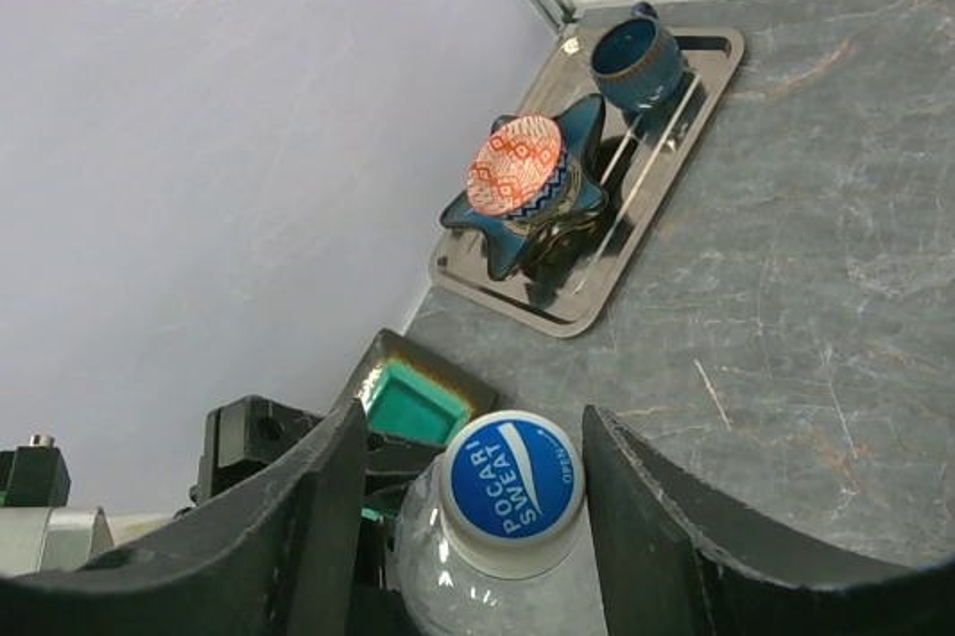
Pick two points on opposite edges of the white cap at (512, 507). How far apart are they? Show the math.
True size ≈ 3.4 cm
Edge pixels: (508, 410), (515, 577)
Size in pixels = √((515 − 508)² + (577 − 410)²) = 167 px
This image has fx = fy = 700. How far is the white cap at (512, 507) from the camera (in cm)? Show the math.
Distance from the camera = focal length × true size ÷ size in pixels = 700 × 3.4 ÷ 167 = 14.3 cm
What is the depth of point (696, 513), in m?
0.089
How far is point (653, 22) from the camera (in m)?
0.666
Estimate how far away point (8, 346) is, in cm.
61.6
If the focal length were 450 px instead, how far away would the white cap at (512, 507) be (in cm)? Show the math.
Distance from the camera = focal length × true size ÷ size in pixels = 450 × 3.4 ÷ 167 = 9.2 cm
